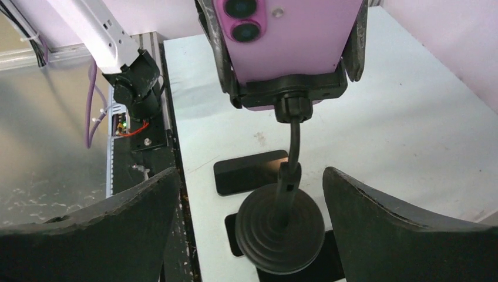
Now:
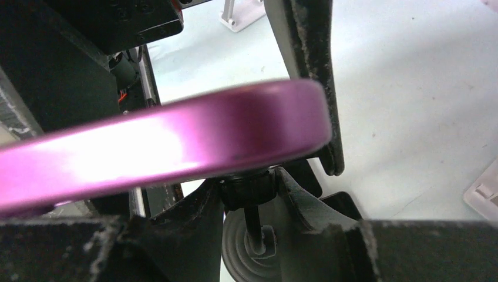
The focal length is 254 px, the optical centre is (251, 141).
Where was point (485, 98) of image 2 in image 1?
[458, 159]
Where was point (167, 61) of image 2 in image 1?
[186, 98]
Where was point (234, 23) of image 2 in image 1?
hidden
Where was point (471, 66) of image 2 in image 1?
[447, 131]
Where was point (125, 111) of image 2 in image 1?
[146, 139]
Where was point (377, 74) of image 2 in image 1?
[368, 129]
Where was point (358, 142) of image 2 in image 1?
hidden
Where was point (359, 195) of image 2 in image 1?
hidden
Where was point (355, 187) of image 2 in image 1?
hidden
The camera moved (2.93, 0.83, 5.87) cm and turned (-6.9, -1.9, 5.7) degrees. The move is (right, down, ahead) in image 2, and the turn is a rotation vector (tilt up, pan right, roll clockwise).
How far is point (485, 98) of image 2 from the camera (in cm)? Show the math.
Match in image 1: (458, 159)
Lens distortion: small
Without the rotation = (458, 159) rotated by (6.9, 1.9, -5.7) degrees = (472, 107)
Shift in x = 472 − 485 = -13 px
Pixels from centre = 472 − 251 = 221 px
Depth = (focal length × move right − pixels from centre × move ahead) ÷ shift = (254 × 2.93 − 221 × 5.87) ÷ (-13) = (744.22 − 1297.27) ÷ (-13) = -553.05 ÷ (-13) = 42.5 cm
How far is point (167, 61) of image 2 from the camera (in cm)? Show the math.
Match in image 1: (186, 98)
Lens distortion: small
Without the rotation = (186, 98) rotated by (6.9, 1.9, -5.7) degrees = (188, 73)
Shift in x = 188 − 167 = 21 px
Pixels from centre = 188 − 251 = -63 px
Depth = (focal length × move right − pixels from centre × move ahead) ÷ shift = (254 × 2.93 − (-63) × 5.87) ÷ 21 = (744.22 − (-369.81)) ÷ 21 = 1114.03 ÷ 21 = 53.0 cm
